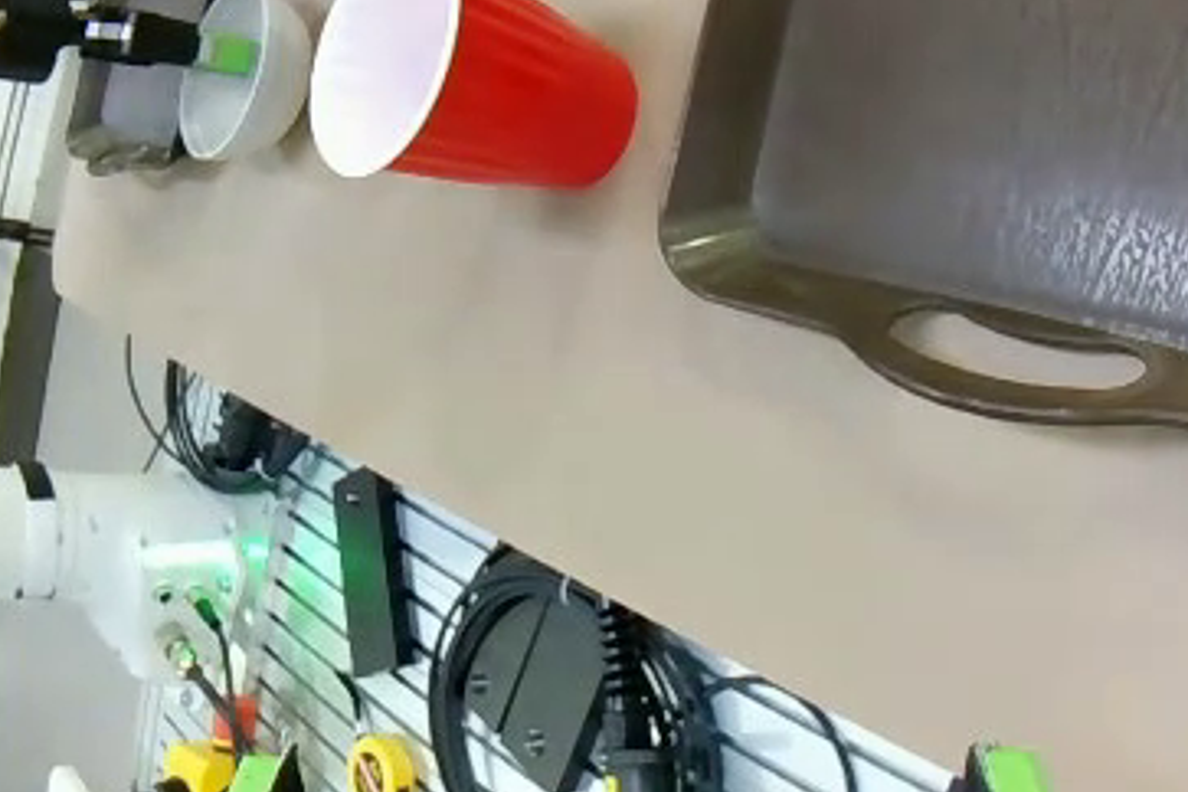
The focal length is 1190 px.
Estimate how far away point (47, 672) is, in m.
3.837
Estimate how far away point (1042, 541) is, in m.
0.340
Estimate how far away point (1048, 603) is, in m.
0.337
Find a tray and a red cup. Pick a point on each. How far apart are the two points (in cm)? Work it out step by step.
Tray: pixel (1130, 18), depth ≈ 32.0 cm
Red cup: pixel (446, 76), depth ≈ 39.7 cm
Offset in the image plane ≈ 21.4 cm
Depth offset = 39.7 - 32.0 = 7.7 cm
Straight-line distance = √(offset in the image plane² + depth offset²) = √(21.4² + 7.7²) = 22.7 cm
